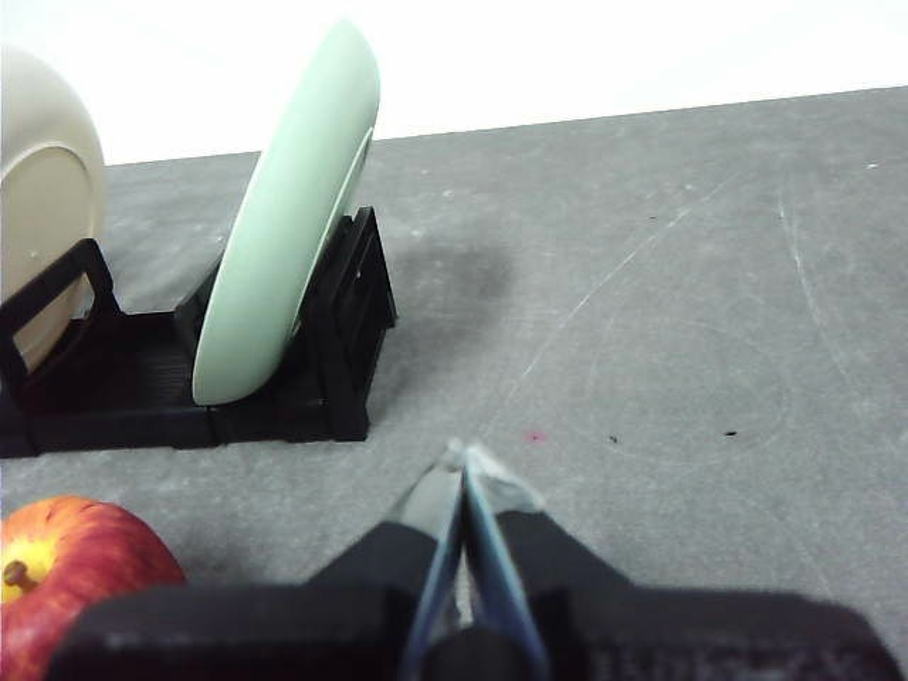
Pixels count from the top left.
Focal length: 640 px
Which side edge, left or right, would the apple leave the frame through if it took the longest horizontal path out?
Answer:
right
Which way should the gripper move sideways to back away from the apple, right or left, from the camera's view?
Answer:
right
